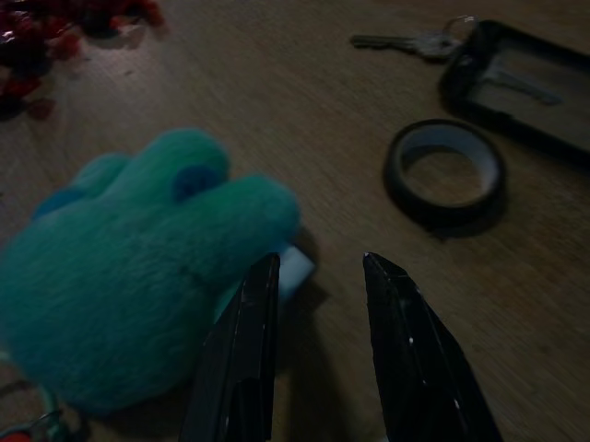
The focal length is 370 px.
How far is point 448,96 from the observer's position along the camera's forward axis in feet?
0.569

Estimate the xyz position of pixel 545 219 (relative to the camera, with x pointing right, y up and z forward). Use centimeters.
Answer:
(9.9, 0.2, 14.7)

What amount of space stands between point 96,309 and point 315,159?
104 millimetres

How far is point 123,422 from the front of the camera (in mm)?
118

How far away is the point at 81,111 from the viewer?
0.182m

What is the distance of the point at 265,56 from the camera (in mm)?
193

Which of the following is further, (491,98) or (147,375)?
(491,98)

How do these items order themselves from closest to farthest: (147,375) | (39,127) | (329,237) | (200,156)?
1. (147,375)
2. (200,156)
3. (329,237)
4. (39,127)

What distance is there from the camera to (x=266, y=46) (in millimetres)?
196

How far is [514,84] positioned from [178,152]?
0.514ft

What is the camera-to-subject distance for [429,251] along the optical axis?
0.144m

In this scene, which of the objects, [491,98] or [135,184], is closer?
[135,184]

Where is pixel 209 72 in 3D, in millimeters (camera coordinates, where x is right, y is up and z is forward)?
(-45, 78, 190)

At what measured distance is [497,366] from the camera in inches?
4.96

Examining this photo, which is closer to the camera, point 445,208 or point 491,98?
point 445,208

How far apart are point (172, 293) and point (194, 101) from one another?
113 millimetres

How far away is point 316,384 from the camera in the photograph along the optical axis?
12.4 centimetres

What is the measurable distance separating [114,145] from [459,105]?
0.161 metres

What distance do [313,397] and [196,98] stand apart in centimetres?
14.4

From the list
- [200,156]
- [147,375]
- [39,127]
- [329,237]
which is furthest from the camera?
[39,127]

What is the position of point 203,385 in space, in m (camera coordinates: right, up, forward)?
(-0.017, -0.030, 0.068)

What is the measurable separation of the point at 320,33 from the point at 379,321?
165mm

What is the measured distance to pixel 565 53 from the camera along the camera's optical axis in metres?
0.180
